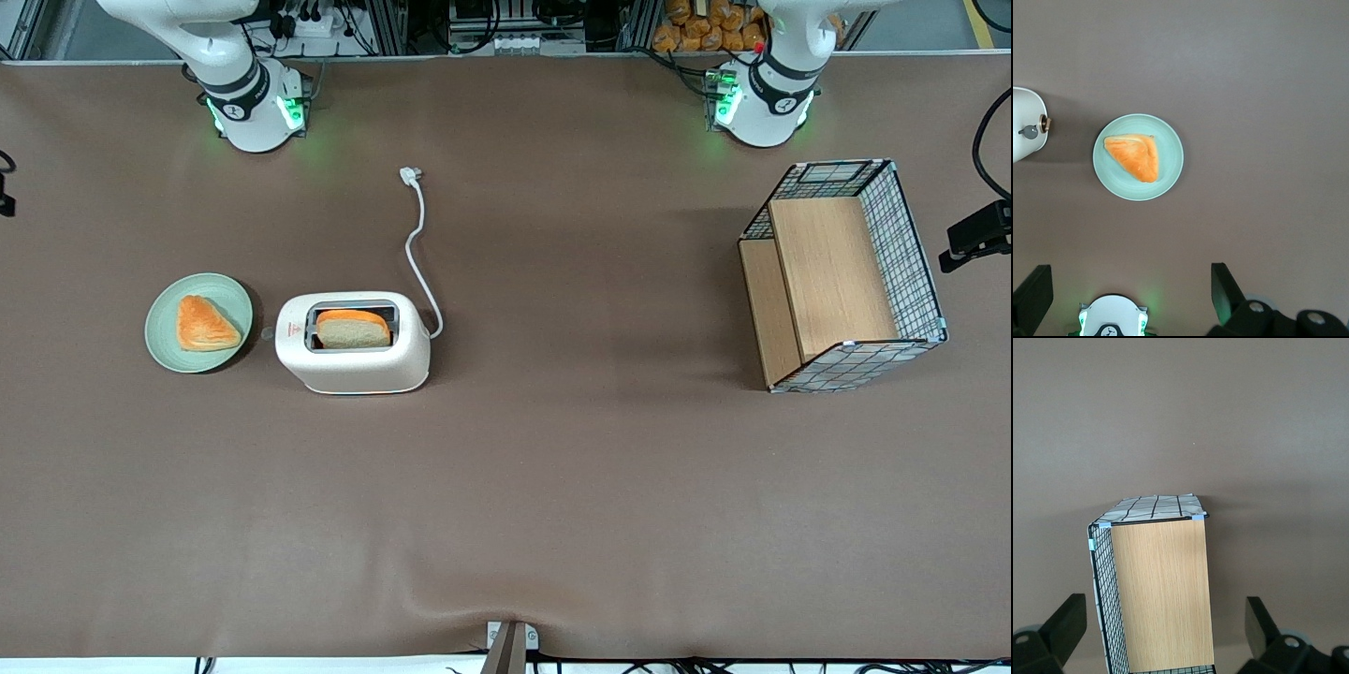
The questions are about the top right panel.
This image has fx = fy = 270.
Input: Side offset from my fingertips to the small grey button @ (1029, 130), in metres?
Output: 0.195 m left
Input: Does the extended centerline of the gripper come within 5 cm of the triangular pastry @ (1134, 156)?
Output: Yes
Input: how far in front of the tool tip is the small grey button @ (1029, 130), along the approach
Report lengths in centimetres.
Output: Approximately 30.8 cm
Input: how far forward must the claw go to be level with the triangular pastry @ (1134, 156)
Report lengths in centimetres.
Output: Approximately 41.7 cm
